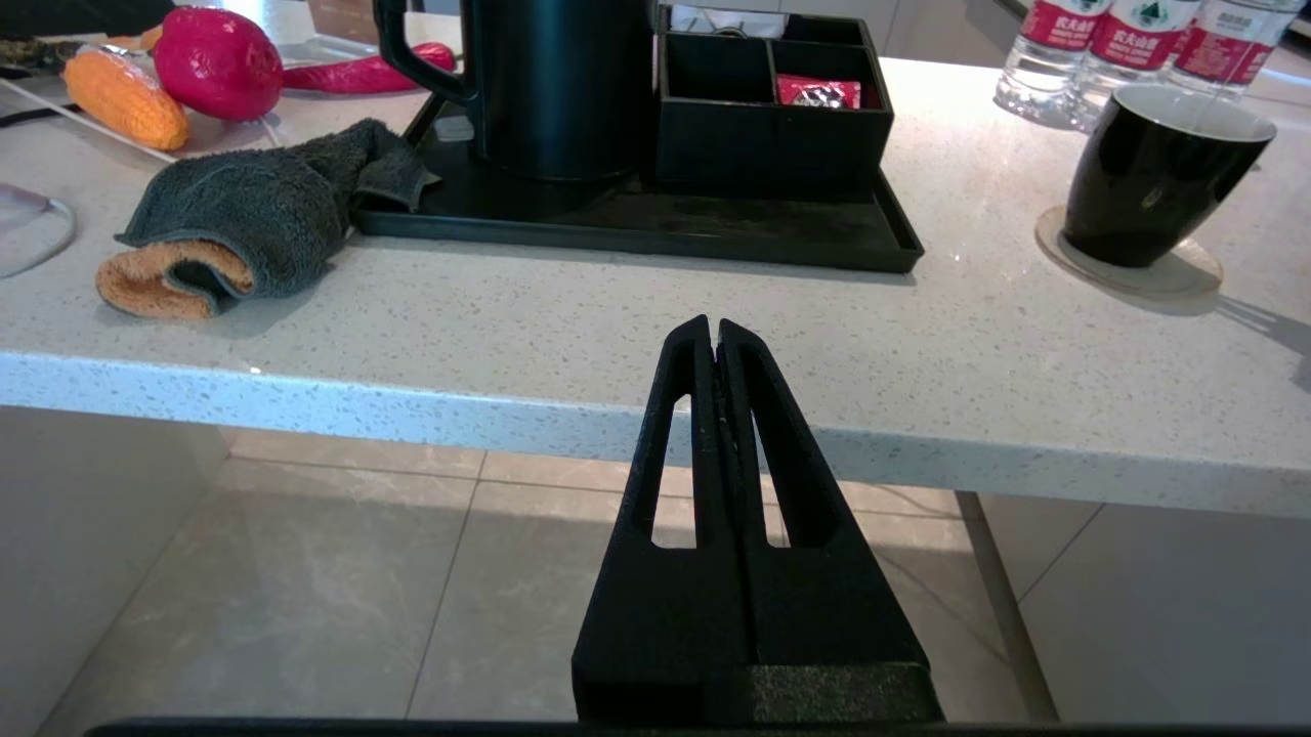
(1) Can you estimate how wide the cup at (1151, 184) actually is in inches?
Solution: approx. 3.4 in
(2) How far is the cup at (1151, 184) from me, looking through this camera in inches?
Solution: approx. 16.1 in
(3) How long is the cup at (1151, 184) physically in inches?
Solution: approx. 5.0 in
